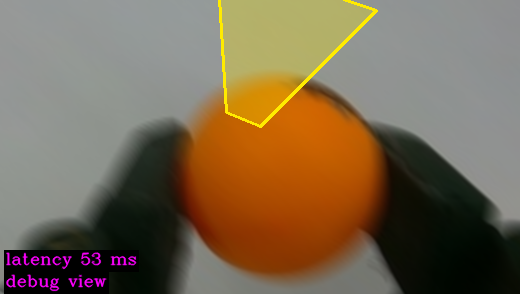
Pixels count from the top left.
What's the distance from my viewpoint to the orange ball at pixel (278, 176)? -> The orange ball at pixel (278, 176) appears at a camera distance of 67mm.
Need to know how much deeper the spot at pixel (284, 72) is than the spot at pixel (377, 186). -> The offset in depth of the spot at pixel (284, 72) relative to the spot at pixel (377, 186) is 138mm.
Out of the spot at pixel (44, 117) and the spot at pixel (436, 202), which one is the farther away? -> Of the spot at pixel (44, 117) and the spot at pixel (436, 202), the more distant from the viewpoint is the spot at pixel (44, 117).
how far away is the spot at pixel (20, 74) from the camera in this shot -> From where the picture was taken, the spot at pixel (20, 74) is about 197mm away.
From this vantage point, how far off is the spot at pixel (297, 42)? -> The range from the camera to the spot at pixel (297, 42) is 226mm.
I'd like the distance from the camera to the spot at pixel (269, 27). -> The distance from the camera to the spot at pixel (269, 27) comes out to 228mm.
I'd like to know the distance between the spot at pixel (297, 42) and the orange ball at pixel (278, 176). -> Between the spot at pixel (297, 42) and the orange ball at pixel (278, 176), the distance is 168mm.
